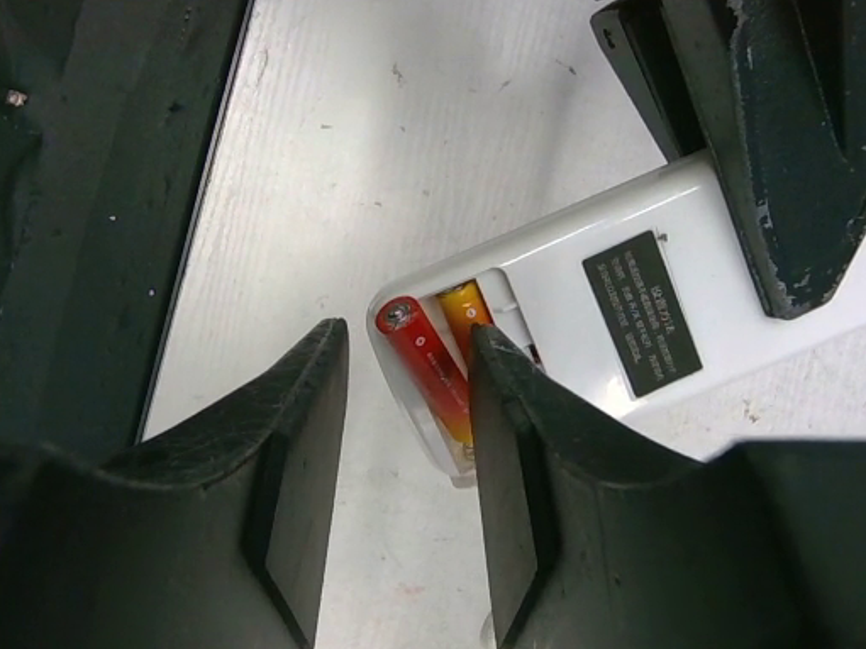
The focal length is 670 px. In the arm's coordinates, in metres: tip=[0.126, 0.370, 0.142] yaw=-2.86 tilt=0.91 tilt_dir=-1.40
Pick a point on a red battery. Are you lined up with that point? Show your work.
Red battery: pixel (416, 343)
Going straight down, the gripper lands at: (404, 340)
Offset right in the picture: about 0.003 m
Offset up in the picture: about -0.001 m
Picture right, in the arm's axes = (cos(yaw), sin(yaw)) = (cos(-2.86), sin(-2.86)) = (-0.961, -0.278)
Picture up, in the arm's axes = (-sin(yaw), cos(yaw)) = (0.278, -0.961)
Move = offset right * picture right + offset up * picture up = 0.003 * (-0.961, -0.278) + (-0.001) * (0.278, -0.961) = (-0.003, 0.000) m
Target = tip + move = (0.126, 0.370) + (-0.003, 0.000) = (0.123, 0.370) m
Length of the move = sqrt((-0.003)^2 + 0.000^2) = 0.003 m
Lined up (within 0.02 m)? 0.003 < 0.02, so yes
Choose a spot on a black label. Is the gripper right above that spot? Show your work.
Black label: pixel (627, 275)
Going straight down, the gripper lands at: (404, 340)
Offset right in the picture: about 0.051 m
Offset up in the picture: about 0.014 m
Picture right, in the arm's axes = (cos(yaw), sin(yaw)) = (cos(-2.86), sin(-2.86)) = (-0.961, -0.278)
Picture up, in the arm's axes = (-sin(yaw), cos(yaw)) = (0.278, -0.961)
Move = offset right * picture right + offset up * picture up = 0.051 * (-0.961, -0.278) + 0.014 * (0.278, -0.961) = (-0.045, -0.028) m
Target = tip + move = (0.126, 0.370) + (-0.045, -0.028) = (0.081, 0.342) m
Length of the move = sqrt((-0.045)^2 + (-0.028)^2) = 0.053 m
Lined up (within 0.02 m)? 0.053 >= 0.02, so no
